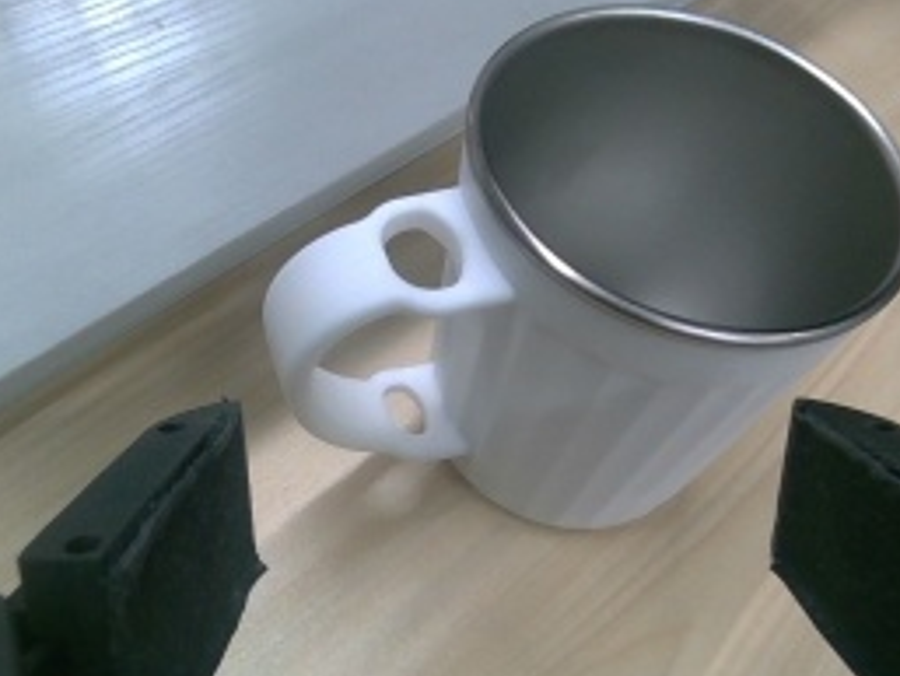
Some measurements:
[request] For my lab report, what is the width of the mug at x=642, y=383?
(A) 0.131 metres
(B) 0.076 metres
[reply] (B)
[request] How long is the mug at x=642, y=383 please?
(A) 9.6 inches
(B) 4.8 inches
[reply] (B)
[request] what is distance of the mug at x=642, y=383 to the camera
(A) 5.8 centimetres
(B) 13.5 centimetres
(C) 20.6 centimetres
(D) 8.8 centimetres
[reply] (B)
